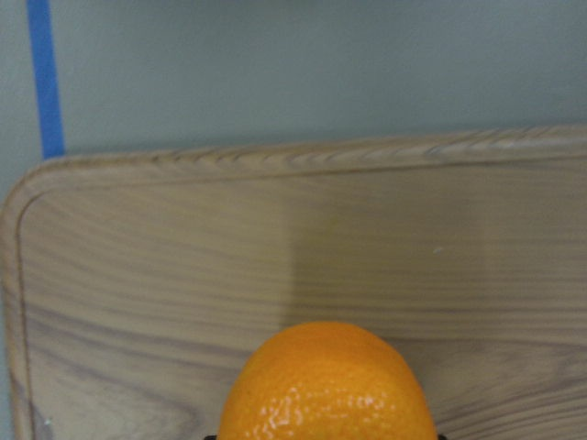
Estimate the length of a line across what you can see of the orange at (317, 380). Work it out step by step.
Physical span ≈ 6.1 cm
Endpoints: (236, 380), (416, 380)
Span in the image = 416 - 236 = 180 px
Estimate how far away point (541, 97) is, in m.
0.189
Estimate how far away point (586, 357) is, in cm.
18.1
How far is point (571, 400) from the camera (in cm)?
18.2
